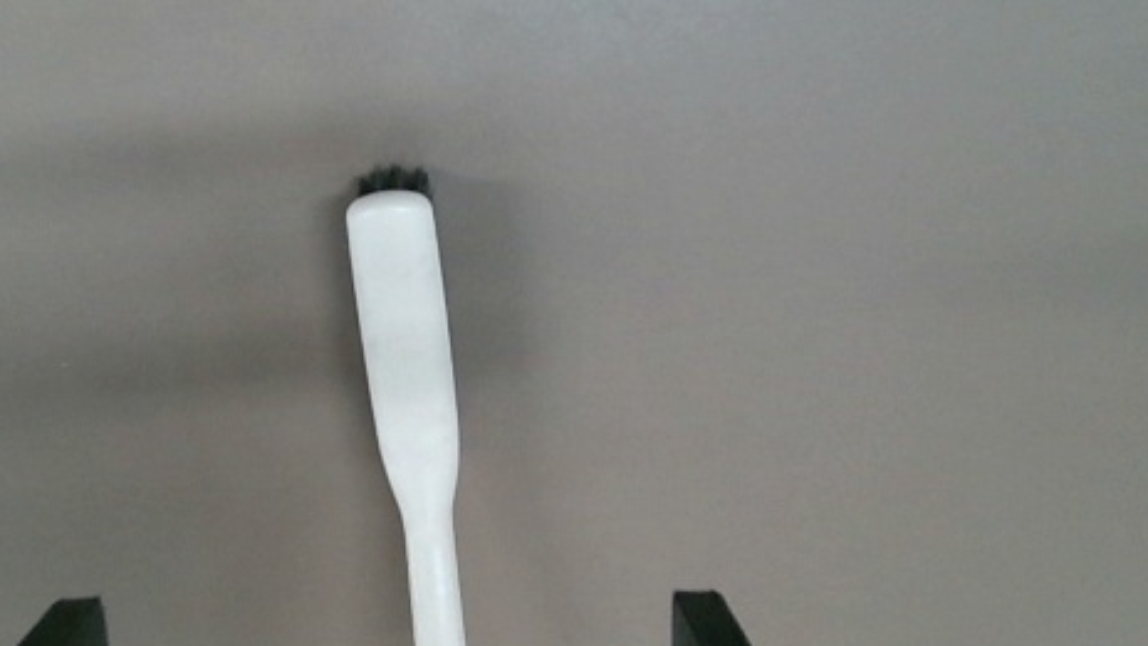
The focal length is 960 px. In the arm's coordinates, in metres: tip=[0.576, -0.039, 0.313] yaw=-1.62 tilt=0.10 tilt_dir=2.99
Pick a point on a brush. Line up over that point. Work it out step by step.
Brush: pixel (394, 258)
Spot straight below the gripper: (429, 267)
Offset right in the picture ≈ -0.015 m
Offset up in the picture ≈ 0.005 m
Picture right, in the arm's axes = (cos(yaw), sin(yaw)) = (cos(-1.62), sin(-1.62)) = (-0.049, -0.999)
Picture up, in the arm's axes = (-sin(yaw), cos(yaw)) = (0.999, -0.049)
Move = offset right · picture right + offset up · picture up = -0.015 · (-0.049, -0.999) + 0.005 · (0.999, -0.049) = (0.006, 0.015) m
New position = tip + move = (0.576, -0.039) + (0.006, 0.015) = (0.582, -0.024) m
Distance to move = √(0.006² + 0.015²) = 0.016 m
Lined up before the move (within 0.02 m)? 0.016 < 0.02, so yes
